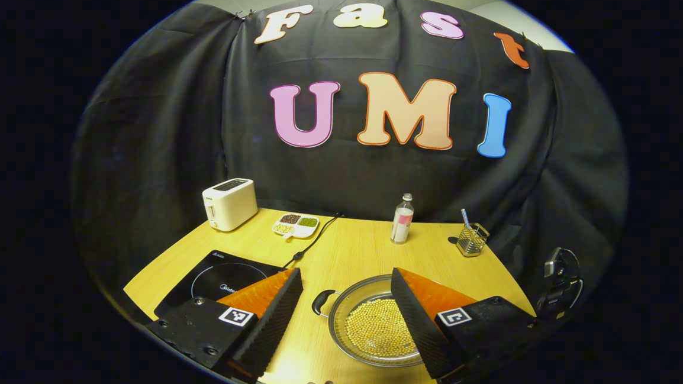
the divided white dish at <295, 225> depth (m) = 0.661
the white toaster at <229, 203> z-depth (m) = 0.580
range to pixel <349, 64> (m) = 0.531
more distant: pixel <471, 290> or pixel <295, 55> = pixel <295, 55>
pixel <402, 162> z-depth (m) = 0.637
pixel <428, 122> or pixel <264, 176> farther away = pixel <264, 176>
depth of pixel <490, 115> (m) = 0.469
